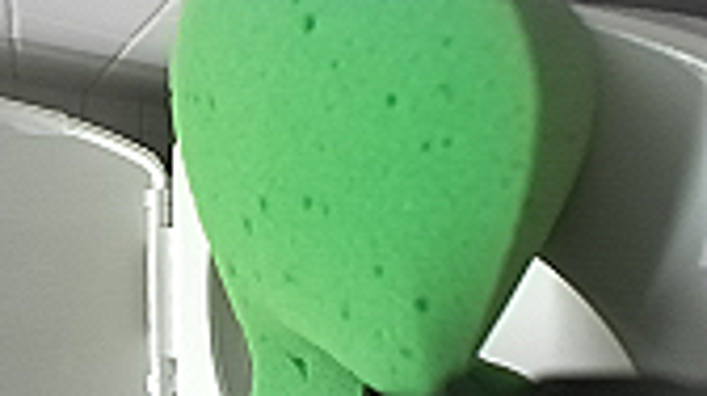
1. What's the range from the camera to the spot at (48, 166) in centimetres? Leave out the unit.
34.6
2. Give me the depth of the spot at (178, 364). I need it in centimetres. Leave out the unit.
35.0
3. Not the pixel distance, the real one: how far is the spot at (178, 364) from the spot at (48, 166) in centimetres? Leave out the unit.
22.5
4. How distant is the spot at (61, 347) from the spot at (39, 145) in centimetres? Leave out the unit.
19.3
